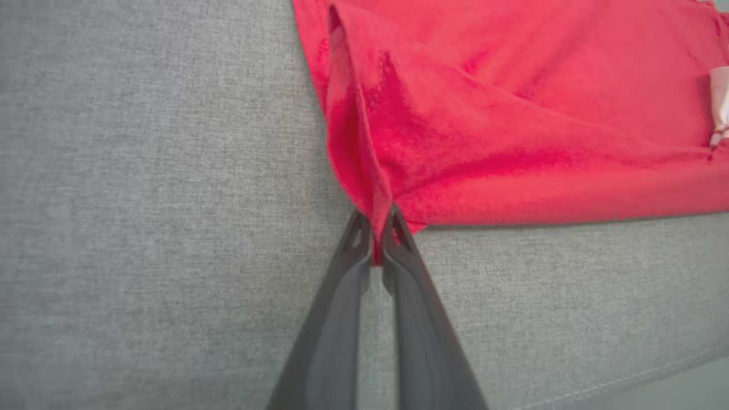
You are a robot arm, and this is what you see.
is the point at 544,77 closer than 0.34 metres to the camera Yes.
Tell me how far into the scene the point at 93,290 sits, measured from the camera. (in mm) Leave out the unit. 94
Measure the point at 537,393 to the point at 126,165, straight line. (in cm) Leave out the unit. 20.7
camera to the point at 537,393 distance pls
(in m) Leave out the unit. 0.130
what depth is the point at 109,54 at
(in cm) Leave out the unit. 11.3
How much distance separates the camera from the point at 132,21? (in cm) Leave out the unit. 11.9
